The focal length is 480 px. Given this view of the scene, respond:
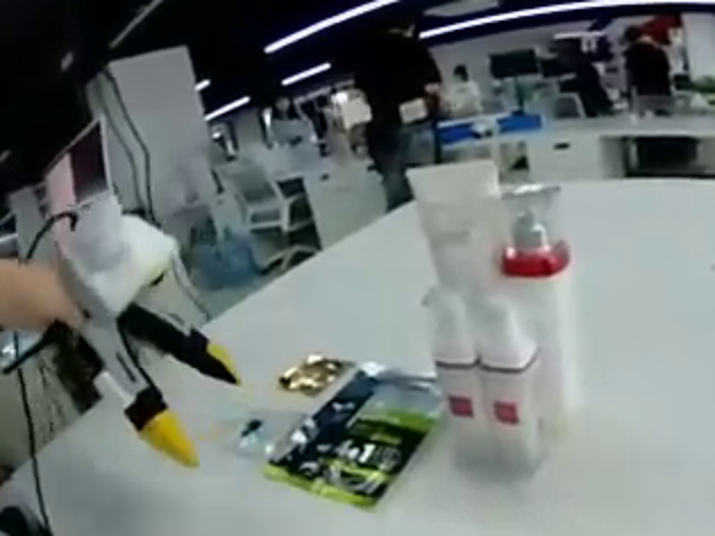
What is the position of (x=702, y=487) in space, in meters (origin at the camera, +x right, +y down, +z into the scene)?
(0.201, 0.119, 0.201)

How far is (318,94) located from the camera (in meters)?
4.786

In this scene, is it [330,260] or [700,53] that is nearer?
[330,260]

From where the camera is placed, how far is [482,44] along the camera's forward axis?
4.879 metres

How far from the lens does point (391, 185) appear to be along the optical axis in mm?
2651

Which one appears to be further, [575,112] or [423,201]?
[575,112]

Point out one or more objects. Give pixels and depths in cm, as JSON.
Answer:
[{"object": "upright bottles", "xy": [495, 346], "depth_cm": 24.8}]

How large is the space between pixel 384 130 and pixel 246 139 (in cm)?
310.6

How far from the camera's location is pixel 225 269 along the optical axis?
375.1cm

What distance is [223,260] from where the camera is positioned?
3.739 metres

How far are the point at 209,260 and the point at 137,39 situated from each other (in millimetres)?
2601

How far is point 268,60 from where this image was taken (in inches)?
195.08

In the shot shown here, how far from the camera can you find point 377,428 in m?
0.354

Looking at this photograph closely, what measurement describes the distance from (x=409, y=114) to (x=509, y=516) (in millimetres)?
2374

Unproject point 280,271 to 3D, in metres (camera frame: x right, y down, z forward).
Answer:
(-0.604, 0.016, 3.717)

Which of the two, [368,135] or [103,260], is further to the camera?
[368,135]

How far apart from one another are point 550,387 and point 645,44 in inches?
164.20

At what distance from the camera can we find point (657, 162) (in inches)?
104.49
